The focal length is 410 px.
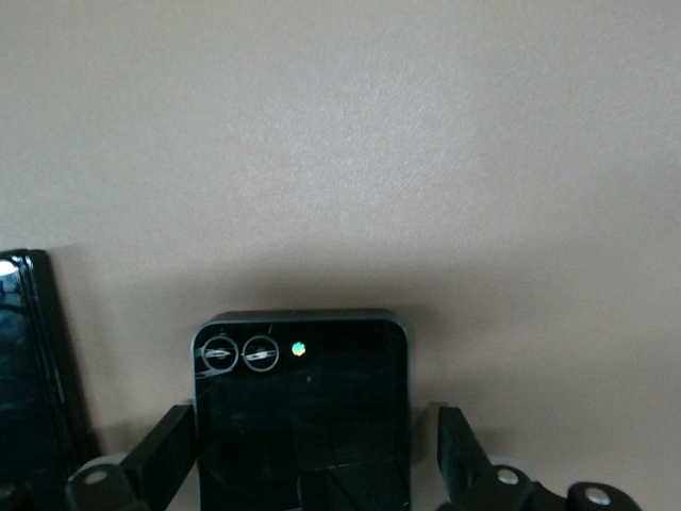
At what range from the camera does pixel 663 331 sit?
149mm

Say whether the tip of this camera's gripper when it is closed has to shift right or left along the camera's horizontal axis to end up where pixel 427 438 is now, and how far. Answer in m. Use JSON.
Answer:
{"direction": "right", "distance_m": 0.041}

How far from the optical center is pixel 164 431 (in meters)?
0.129

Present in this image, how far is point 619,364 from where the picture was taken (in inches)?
5.91

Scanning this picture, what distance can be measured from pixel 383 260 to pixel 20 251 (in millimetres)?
123

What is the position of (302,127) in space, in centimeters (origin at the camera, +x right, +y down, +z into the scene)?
(-1.4, -4.6, 14.3)

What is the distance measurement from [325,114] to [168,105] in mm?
54

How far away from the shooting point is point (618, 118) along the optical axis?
143 mm

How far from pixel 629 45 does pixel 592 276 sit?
0.081 metres

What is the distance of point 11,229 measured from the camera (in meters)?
0.145

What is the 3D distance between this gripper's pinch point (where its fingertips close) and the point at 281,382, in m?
0.039

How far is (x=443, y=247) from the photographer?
14.6cm

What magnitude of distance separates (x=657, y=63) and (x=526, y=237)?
75 mm

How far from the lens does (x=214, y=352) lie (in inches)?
5.22

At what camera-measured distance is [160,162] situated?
0.470 ft

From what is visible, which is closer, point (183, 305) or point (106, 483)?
point (106, 483)

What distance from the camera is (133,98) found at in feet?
0.464

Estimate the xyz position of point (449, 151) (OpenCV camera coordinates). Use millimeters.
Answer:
(37, -38, 144)

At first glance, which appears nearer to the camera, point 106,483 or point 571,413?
point 106,483

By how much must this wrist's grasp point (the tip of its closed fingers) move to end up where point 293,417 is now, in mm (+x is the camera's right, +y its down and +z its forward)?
(-6, -10, -29)

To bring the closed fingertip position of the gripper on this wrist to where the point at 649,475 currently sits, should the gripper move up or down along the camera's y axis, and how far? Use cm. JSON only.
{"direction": "down", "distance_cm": 1.8}

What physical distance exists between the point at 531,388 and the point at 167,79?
0.170m

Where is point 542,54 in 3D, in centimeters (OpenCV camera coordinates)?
(6.9, -7.1, 14.2)

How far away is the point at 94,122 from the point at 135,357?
0.275ft
